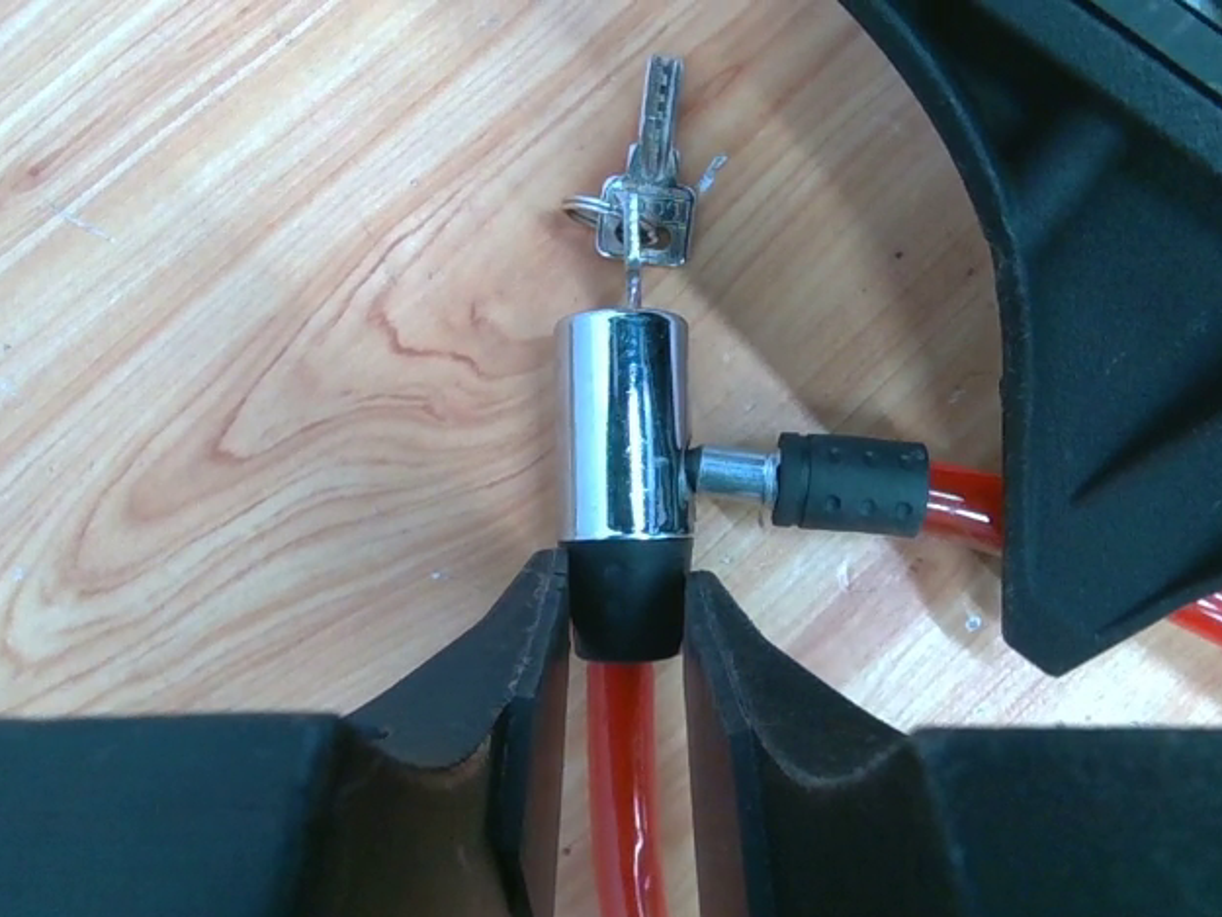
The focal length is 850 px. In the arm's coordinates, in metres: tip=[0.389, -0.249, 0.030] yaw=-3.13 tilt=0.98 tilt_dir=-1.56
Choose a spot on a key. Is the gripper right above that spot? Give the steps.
Key: pixel (650, 214)
Spot straight below the gripper: (632, 582)
Gap right in the image ≈ 0.002 m
Gap up in the image ≈ 0.069 m
Image right, in the arm's axes = (cos(yaw), sin(yaw)) = (cos(-3.13), sin(-3.13)) = (-1.000, -0.012)
Image up, in the arm's axes = (-sin(yaw), cos(yaw)) = (0.012, -1.000)
Move = gap right · image right + gap up · image up = 0.002 · (-1.000, -0.012) + 0.069 · (0.012, -1.000) = (-0.001, -0.069) m
New position = tip + move = (0.389, -0.249) + (-0.001, -0.069) = (0.388, -0.318) m
Distance to move = √((-0.001)² + (-0.069)²) = 0.069 m
Lined up (within 0.02 m)? 0.069 ≥ 0.02, so no
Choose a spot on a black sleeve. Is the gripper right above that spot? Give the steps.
Black sleeve: pixel (849, 483)
Spot straight below the gripper: (632, 582)
Gap right in the image ≈ 0.037 m
Gap up in the image ≈ 0.018 m
Image right, in the arm's axes = (cos(yaw), sin(yaw)) = (cos(-3.13), sin(-3.13)) = (-1.000, -0.012)
Image up, in the arm's axes = (-sin(yaw), cos(yaw)) = (0.012, -1.000)
Move = gap right · image right + gap up · image up = 0.037 · (-1.000, -0.012) + 0.018 · (0.012, -1.000) = (-0.037, -0.018) m
New position = tip + move = (0.389, -0.249) + (-0.037, -0.018) = (0.352, -0.267) m
Distance to move = √((-0.037)² + (-0.018)²) = 0.041 m
Lined up (within 0.02 m)? 0.041 ≥ 0.02, so no
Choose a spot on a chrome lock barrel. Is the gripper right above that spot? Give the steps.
Chrome lock barrel: pixel (624, 421)
Spot straight below the gripper: (632, 582)
Gap right in the image ≈ -0.002 m
Gap up in the image ≈ 0.027 m
Image right, in the arm's axes = (cos(yaw), sin(yaw)) = (cos(-3.13), sin(-3.13)) = (-1.000, -0.012)
Image up, in the arm's axes = (-sin(yaw), cos(yaw)) = (0.012, -1.000)
Move = gap right · image right + gap up · image up = -0.002 · (-1.000, -0.012) + 0.027 · (0.012, -1.000) = (0.002, -0.027) m
New position = tip + move = (0.389, -0.249) + (0.002, -0.027) = (0.391, -0.276) m
Distance to move = √(0.002² + (-0.027)²) = 0.027 m
Lined up (within 0.02 m)? 0.027 ≥ 0.02, so no
